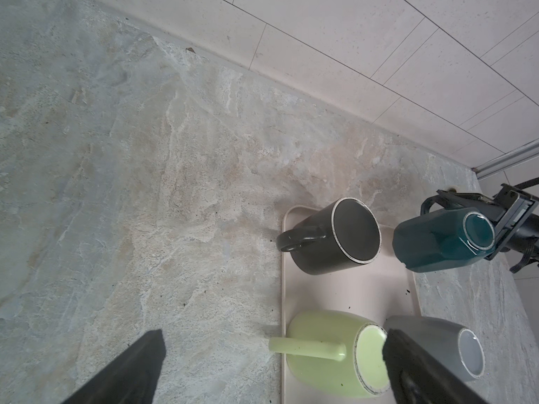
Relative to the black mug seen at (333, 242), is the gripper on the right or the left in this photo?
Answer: left
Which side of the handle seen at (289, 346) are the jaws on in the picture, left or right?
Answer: left
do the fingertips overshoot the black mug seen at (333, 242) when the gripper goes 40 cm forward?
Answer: Yep
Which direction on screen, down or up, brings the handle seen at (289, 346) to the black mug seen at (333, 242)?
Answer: up
